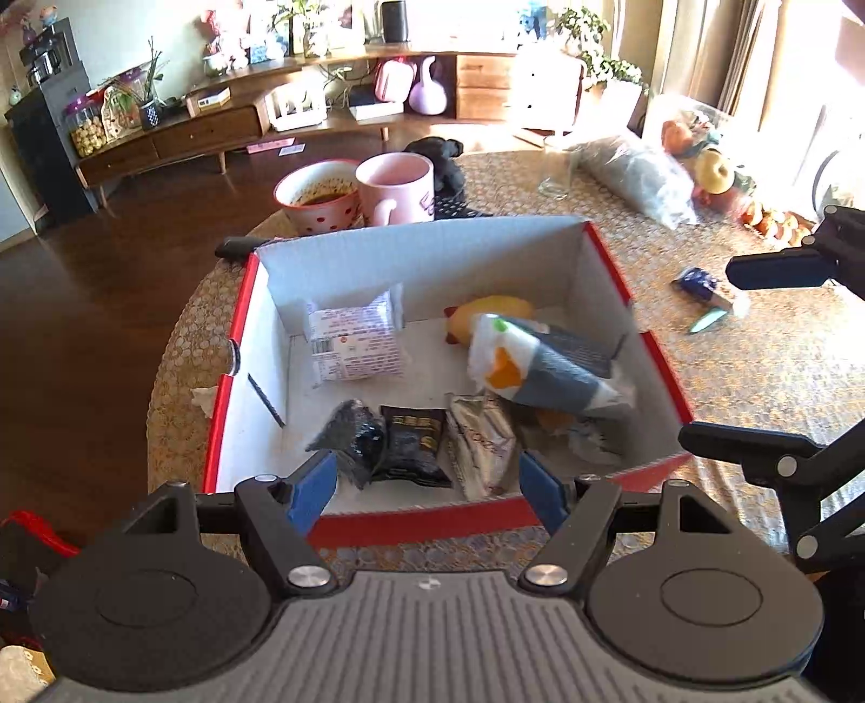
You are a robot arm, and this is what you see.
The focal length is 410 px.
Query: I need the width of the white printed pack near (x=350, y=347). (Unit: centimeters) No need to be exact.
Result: It measures about 7 centimeters.
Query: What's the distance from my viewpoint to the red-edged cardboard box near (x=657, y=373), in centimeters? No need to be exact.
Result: 23 centimeters, roughly.
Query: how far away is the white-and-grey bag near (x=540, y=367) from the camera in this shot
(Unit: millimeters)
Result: Close to 239 millimeters.
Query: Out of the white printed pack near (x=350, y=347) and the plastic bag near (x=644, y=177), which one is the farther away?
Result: It's the plastic bag.
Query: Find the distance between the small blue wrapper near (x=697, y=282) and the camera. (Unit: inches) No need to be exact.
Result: Its depth is about 16 inches.
